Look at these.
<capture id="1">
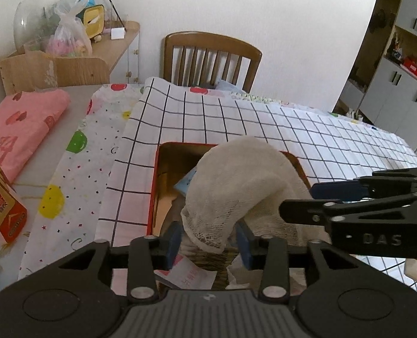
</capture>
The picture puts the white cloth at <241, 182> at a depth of 200 mm.
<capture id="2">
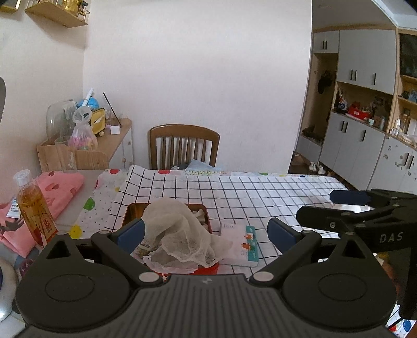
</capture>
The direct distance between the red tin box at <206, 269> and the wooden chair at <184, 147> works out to 1070 mm.
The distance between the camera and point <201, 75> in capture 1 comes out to 1050 mm.
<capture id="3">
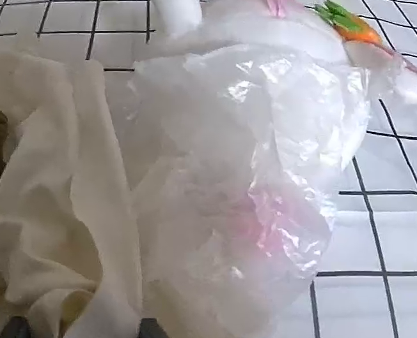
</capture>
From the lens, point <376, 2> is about 399 mm away.
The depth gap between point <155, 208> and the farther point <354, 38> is 28 mm.
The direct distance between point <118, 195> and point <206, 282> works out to 44 mm.
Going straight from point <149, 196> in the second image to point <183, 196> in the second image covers 102 mm.
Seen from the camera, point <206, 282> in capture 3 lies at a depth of 161 mm.
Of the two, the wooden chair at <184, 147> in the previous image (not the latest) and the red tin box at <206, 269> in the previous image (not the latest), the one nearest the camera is the red tin box.
